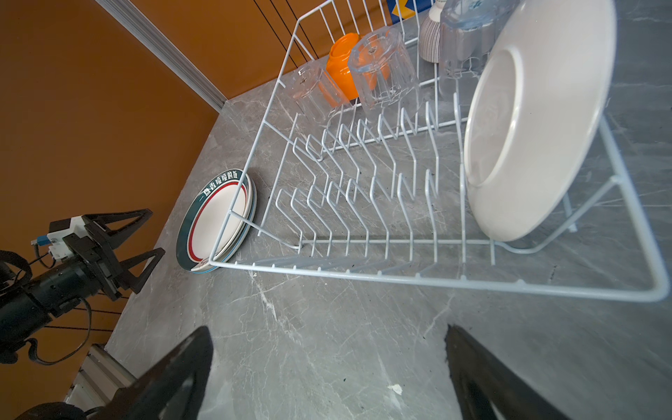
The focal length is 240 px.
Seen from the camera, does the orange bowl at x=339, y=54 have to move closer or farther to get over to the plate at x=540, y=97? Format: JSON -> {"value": "closer"}
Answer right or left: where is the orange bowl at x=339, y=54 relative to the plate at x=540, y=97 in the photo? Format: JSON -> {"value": "left"}
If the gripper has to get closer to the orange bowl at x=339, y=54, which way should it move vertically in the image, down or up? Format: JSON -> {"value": "up"}
